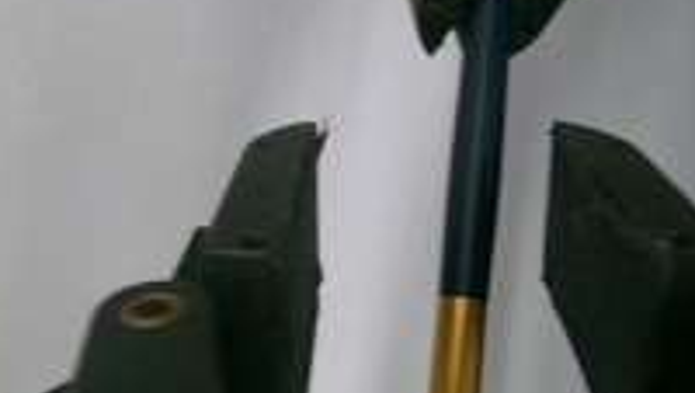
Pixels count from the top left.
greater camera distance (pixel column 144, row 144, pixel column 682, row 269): pixel column 144, row 144
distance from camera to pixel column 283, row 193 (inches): 3.5
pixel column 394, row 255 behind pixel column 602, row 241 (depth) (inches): 4.5
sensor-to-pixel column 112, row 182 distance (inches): 7.9
